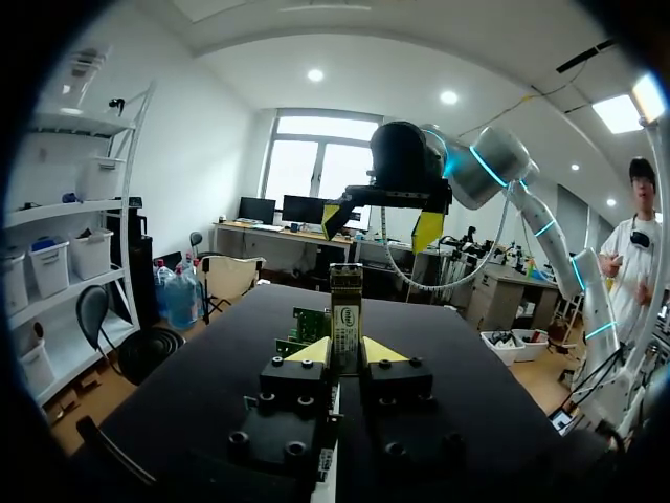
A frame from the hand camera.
Prompt: What's the camera's distance to pixel (393, 282)?
Response: approximately 2.85 m

Prompt: is the slim metal optical module at (345, 304) more distant from the lens than pixel (239, 193)
Response: no

Prompt: How much distance lies between pixel (218, 158) and the slim metal optical module at (345, 304), point to point?
Response: approximately 3.00 m

Prompt: Distance from camera: which is greater, pixel (361, 250) or pixel (403, 128)?
Response: pixel (361, 250)

Prompt: Estimate depth: pixel (261, 283).
Response: approximately 0.71 m

Prompt: Check which of pixel (218, 158) and pixel (280, 155) is farther from the camera.
Response: pixel (280, 155)

Prompt: Estimate the distance that separates pixel (403, 128) and pixel (239, 193).
Response: approximately 3.30 m

Prompt: Estimate, in the real 3D scene, the distance from pixel (261, 283) to pixel (393, 282).
Response: approximately 2.34 m

